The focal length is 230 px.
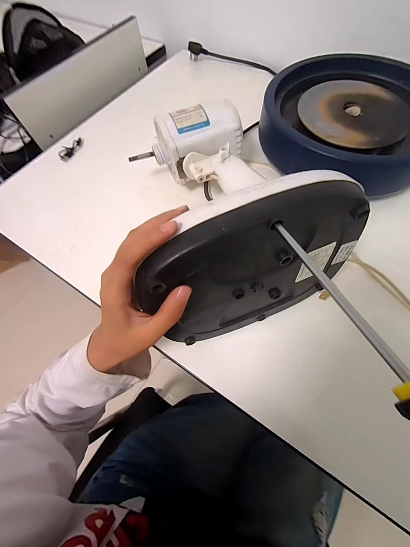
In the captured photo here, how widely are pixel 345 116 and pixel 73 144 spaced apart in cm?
52.6

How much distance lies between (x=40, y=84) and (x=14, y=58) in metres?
0.095

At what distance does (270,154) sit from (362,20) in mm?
386

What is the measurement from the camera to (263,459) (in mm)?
378

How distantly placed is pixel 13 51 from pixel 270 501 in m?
0.965

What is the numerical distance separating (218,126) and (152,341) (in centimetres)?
34.0

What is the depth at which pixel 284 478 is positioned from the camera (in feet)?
1.160

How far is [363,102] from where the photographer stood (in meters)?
0.401

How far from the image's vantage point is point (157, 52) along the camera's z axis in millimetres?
684

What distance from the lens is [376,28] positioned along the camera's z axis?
1.548 feet

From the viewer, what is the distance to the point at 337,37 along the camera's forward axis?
50.9cm

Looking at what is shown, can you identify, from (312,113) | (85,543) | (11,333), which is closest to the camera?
(85,543)

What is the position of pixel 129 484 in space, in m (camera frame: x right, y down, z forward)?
(-0.117, 0.325, 0.353)

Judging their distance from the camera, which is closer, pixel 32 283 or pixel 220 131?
pixel 220 131

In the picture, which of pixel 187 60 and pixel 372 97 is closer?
pixel 372 97

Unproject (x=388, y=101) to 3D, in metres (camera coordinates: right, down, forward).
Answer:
(0.315, -0.294, 0.392)

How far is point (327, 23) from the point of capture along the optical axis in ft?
1.658

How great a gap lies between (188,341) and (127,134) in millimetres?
527

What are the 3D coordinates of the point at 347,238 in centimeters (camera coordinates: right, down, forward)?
(13.8, -3.4, 22.1)

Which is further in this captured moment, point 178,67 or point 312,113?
point 178,67

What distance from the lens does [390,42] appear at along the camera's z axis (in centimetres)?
46.6

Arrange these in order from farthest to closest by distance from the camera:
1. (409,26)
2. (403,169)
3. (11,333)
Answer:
(11,333), (409,26), (403,169)

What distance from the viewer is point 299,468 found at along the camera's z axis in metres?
0.351
